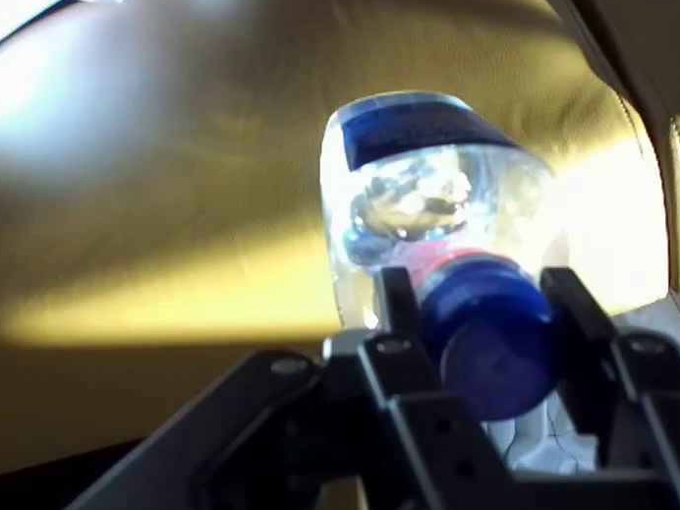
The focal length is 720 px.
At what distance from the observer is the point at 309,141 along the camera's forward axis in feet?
1.51

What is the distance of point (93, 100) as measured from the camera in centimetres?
54.5

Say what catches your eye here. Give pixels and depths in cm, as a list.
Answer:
- mustard-tan sofa (181, 198): 46.9 cm
- bottle (405, 179): 18.1 cm

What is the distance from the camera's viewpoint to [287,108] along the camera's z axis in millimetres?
481

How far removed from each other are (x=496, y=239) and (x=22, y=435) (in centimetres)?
46.2

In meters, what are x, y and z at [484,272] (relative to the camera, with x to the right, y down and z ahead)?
(0.031, 0.004, 0.151)

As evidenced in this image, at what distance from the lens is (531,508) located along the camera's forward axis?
8.0 centimetres

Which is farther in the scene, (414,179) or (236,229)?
(236,229)

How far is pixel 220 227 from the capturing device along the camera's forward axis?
45.5cm

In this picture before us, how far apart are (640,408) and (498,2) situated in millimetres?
438

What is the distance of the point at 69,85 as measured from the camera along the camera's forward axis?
0.57m

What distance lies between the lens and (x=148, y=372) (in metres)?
0.50

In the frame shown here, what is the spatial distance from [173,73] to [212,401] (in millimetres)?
467

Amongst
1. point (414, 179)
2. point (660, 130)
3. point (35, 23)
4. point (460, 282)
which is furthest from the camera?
point (35, 23)

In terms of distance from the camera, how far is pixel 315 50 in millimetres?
509

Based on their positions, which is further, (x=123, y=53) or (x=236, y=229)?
(x=123, y=53)

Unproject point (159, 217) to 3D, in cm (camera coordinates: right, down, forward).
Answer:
(-11.7, -2.4, 46.8)

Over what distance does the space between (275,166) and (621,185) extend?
0.22m
